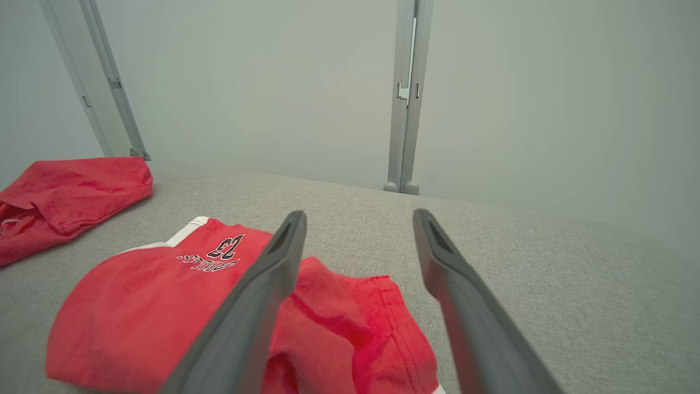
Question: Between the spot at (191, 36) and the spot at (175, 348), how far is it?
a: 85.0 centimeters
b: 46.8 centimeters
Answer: a

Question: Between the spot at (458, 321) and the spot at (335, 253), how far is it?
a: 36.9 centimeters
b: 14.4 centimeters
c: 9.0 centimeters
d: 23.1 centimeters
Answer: d

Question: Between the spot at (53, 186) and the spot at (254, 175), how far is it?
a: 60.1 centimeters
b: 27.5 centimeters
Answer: b

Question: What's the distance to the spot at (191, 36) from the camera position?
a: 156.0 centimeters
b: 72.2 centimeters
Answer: b

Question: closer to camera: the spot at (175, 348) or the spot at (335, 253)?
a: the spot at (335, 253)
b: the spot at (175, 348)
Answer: b

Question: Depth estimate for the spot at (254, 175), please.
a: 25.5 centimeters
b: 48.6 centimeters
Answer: b

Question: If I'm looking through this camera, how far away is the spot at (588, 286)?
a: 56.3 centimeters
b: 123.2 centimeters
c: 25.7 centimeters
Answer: c

